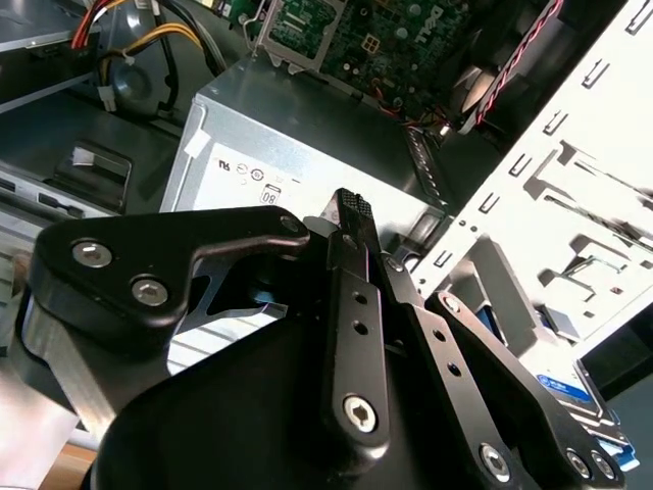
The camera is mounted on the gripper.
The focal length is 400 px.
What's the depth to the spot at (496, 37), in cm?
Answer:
It's 19.7cm away.
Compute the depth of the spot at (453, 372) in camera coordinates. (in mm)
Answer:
86mm from the camera.
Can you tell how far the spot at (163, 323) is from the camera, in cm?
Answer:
It's about 6.8cm away.
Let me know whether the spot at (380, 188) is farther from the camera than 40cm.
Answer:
No
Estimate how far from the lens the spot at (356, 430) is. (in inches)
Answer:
The camera is 2.4in from the spot at (356, 430).
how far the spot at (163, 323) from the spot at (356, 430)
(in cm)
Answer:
Around 3.6cm, point to point.
